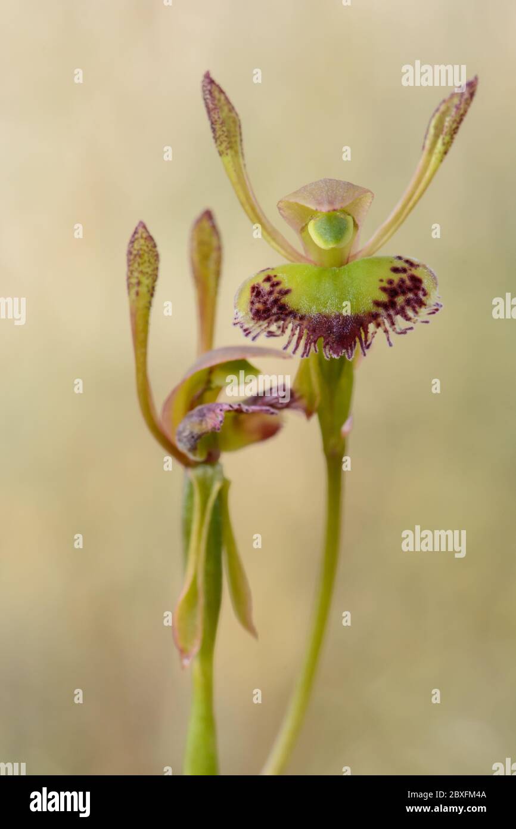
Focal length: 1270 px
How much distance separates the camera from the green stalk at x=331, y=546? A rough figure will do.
I'd say 8 centimeters.

